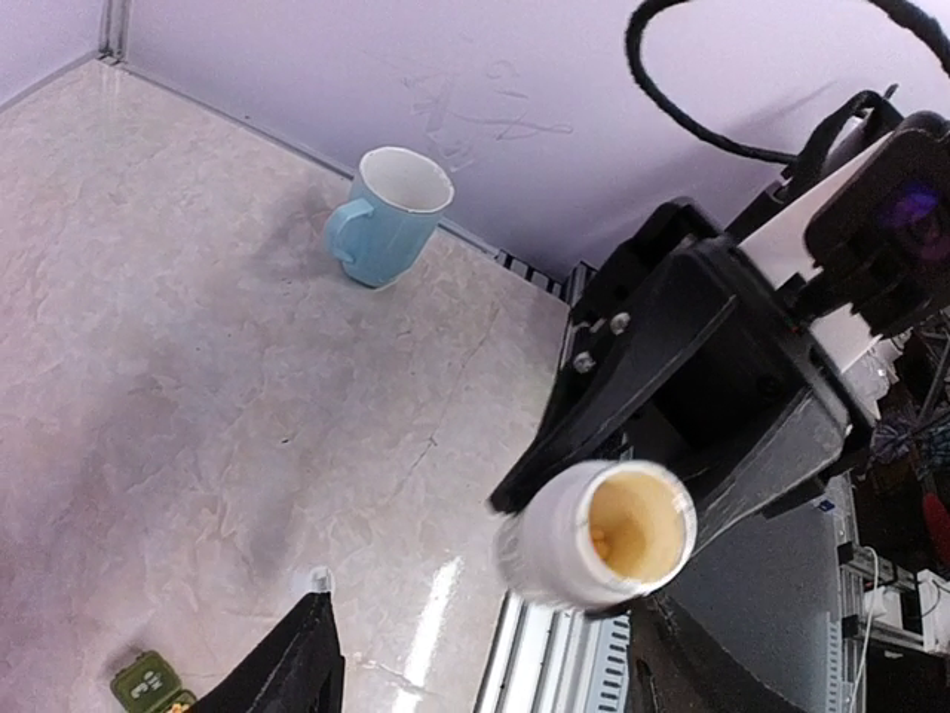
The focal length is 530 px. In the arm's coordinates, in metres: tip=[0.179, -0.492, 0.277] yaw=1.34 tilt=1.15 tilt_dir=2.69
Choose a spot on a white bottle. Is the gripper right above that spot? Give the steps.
White bottle: pixel (631, 519)
Going straight down, the gripper lands at: (303, 663)
Offset right in the picture ~ 0.016 m
Offset up in the picture ~ 0.013 m
Picture right, in the arm's axes = (cos(yaw), sin(yaw)) = (cos(1.34), sin(1.34)) = (0.229, 0.973)
Picture up, in the arm's axes = (-sin(yaw), cos(yaw)) = (-0.973, 0.229)
Move = offset right * picture right + offset up * picture up = 0.016 * (0.229, 0.973) + 0.013 * (-0.973, 0.229) = (-0.009, 0.019) m
Target = tip + move = (0.179, -0.492) + (-0.009, 0.019) = (0.170, -0.473) m
Length of the move = sqrt((-0.009)**2 + 0.019**2) = 0.021 m
Lined up (within 0.02 m)? 0.021 >= 0.02, so no
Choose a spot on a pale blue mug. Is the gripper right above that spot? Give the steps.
Pale blue mug: pixel (377, 233)
Going straight down, the gripper lands at: (303, 663)
Offset right in the picture ~ -0.002 m
Offset up in the picture ~ 0.314 m
Picture right, in the arm's axes = (cos(yaw), sin(yaw)) = (cos(1.34), sin(1.34)) = (0.229, 0.973)
Picture up, in the arm's axes = (-sin(yaw), cos(yaw)) = (-0.973, 0.229)
Move = offset right * picture right + offset up * picture up = -0.002 * (0.229, 0.973) + 0.314 * (-0.973, 0.229) = (-0.306, 0.070) m
Target = tip + move = (0.179, -0.492) + (-0.306, 0.070) = (-0.127, -0.422) m
Length of the move = sqrt((-0.306)**2 + 0.070**2) = 0.314 m
Lined up (within 0.02 m)? 0.314 >= 0.02, so no
